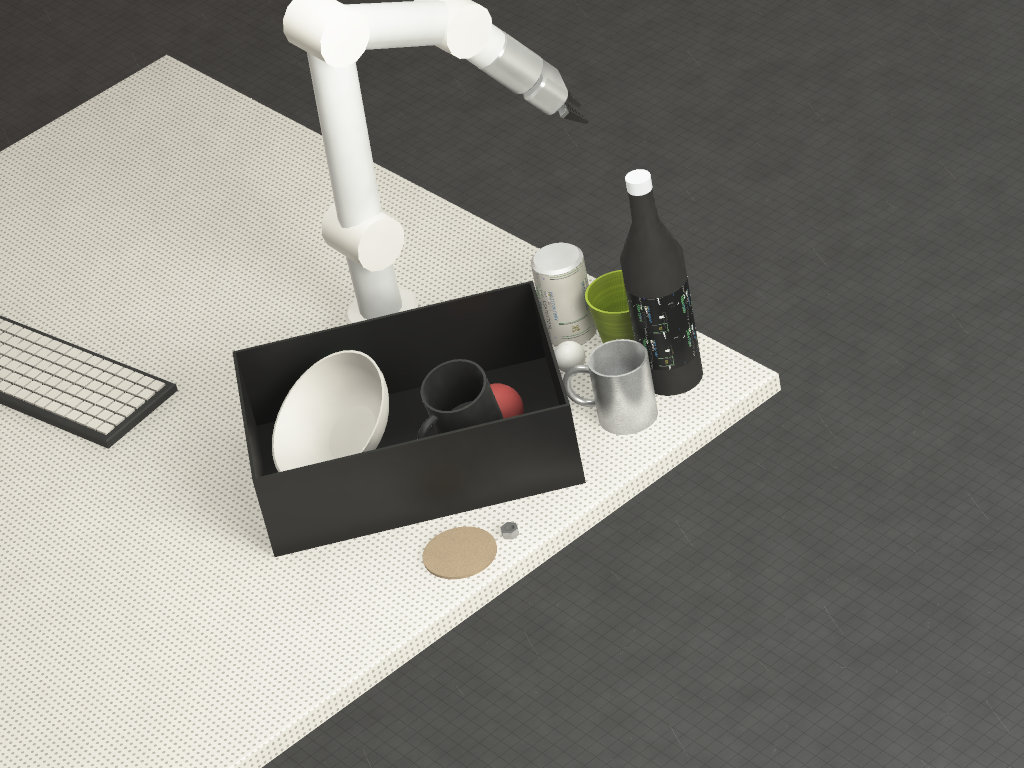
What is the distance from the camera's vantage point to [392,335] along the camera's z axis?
12.456 feet

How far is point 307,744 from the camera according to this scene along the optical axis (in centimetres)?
454.1

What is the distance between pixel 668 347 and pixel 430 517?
1.169 feet

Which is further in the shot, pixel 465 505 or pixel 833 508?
pixel 833 508

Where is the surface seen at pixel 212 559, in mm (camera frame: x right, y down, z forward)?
(-357, 209, 3659)

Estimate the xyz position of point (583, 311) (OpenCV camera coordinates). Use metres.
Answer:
(0.089, -0.091, 3.837)

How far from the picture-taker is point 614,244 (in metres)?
5.405

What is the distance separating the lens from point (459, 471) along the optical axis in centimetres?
361.2

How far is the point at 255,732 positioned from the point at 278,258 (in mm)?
910

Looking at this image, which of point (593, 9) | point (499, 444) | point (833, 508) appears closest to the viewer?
point (499, 444)

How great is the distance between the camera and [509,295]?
3.790 m

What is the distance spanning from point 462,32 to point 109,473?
0.707 metres

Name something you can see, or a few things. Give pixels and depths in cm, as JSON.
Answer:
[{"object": "keyboard", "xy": [74, 385], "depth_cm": 395.3}, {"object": "mug", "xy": [618, 386], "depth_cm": 366.6}]

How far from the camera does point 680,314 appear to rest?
369.1 cm

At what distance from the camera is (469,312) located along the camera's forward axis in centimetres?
379.5

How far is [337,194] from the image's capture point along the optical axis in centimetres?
381.5

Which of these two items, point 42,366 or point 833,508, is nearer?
point 42,366

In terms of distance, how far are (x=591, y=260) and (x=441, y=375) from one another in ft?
5.720
